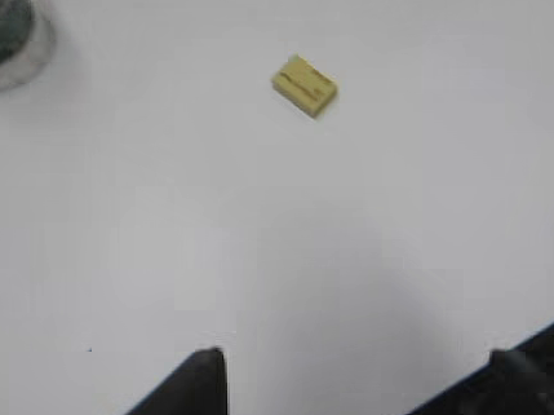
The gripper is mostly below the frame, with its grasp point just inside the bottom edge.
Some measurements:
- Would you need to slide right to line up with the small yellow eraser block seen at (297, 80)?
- No
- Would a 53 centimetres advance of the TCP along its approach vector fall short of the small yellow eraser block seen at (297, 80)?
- No
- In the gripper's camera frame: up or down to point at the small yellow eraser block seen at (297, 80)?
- Up
